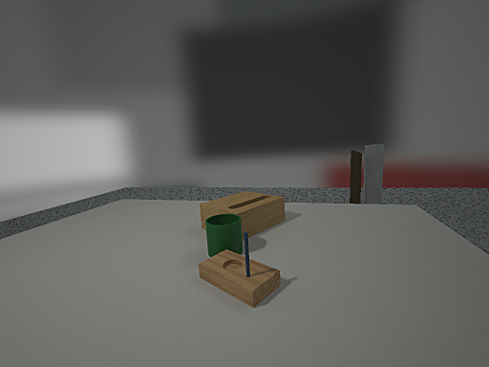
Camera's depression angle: 10°
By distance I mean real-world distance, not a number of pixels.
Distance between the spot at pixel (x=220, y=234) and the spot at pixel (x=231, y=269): 6.8 cm
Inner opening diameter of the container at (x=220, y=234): 4.9 cm
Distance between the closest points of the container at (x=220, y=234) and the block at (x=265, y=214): 0.9 cm
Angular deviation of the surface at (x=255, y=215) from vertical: 0°
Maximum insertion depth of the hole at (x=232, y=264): 0.6 cm
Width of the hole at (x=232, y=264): 2.5 cm
